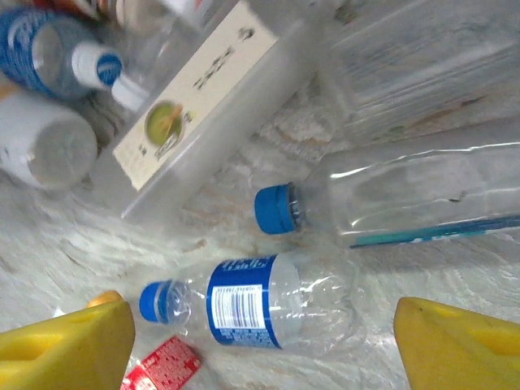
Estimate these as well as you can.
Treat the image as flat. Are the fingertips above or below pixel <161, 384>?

Above.

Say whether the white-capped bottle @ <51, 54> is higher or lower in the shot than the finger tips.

Higher.

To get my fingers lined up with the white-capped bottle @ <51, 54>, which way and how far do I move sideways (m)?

0.153 meters to the left.

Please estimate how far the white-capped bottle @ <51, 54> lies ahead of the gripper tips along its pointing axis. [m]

0.182 meters.

